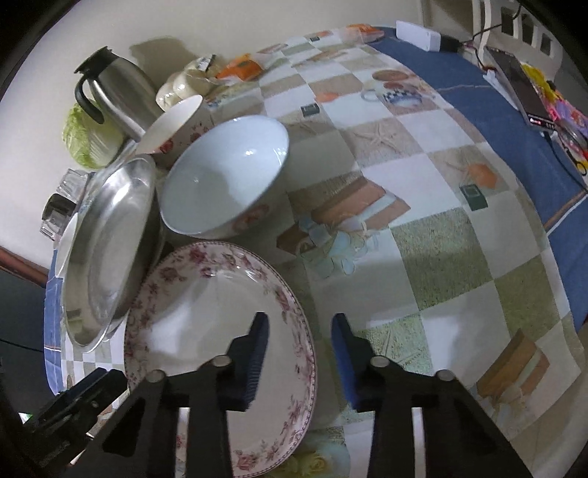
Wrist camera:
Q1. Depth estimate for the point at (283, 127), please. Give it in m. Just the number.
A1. 0.141

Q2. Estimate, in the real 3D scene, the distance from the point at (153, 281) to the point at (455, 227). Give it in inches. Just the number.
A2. 9.9

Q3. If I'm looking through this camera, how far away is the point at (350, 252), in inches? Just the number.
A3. 6.1

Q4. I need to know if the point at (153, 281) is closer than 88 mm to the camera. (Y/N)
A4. N

